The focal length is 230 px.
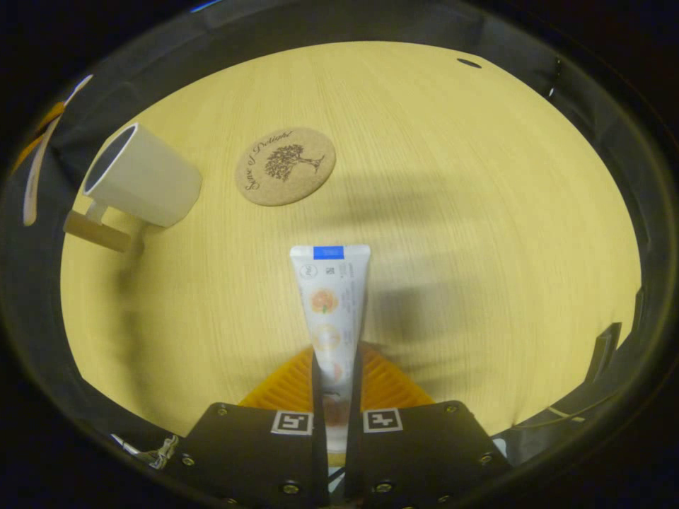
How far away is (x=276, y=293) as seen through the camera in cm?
15.5

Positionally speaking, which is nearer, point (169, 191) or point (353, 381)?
point (353, 381)

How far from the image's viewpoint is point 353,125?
0.599 feet

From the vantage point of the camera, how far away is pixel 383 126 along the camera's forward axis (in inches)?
7.06

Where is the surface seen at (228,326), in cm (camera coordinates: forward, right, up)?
(15.2, -8.6, -6.3)

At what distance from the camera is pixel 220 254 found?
16.6cm

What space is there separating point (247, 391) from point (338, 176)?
209mm

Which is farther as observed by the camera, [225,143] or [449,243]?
[225,143]

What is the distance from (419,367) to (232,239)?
17.8cm

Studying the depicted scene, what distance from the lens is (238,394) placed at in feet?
0.456

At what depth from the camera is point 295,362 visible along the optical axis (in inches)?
4.64

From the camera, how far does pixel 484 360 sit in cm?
12.6

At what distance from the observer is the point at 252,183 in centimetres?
17.4

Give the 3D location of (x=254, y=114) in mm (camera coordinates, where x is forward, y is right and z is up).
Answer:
(205, -99, 189)

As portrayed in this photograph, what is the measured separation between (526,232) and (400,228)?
116 mm

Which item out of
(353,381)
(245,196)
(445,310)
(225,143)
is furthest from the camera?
(225,143)

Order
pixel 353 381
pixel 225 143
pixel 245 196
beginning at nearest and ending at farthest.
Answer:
1. pixel 353 381
2. pixel 245 196
3. pixel 225 143

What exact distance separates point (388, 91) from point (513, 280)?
0.842 ft

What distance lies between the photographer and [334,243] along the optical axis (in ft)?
0.518

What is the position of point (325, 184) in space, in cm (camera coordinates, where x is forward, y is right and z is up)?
(16.9, -1.1, 6.2)

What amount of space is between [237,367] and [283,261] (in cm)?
10.5

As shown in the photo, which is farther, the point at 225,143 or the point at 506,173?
the point at 225,143

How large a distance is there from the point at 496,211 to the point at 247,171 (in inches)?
8.49
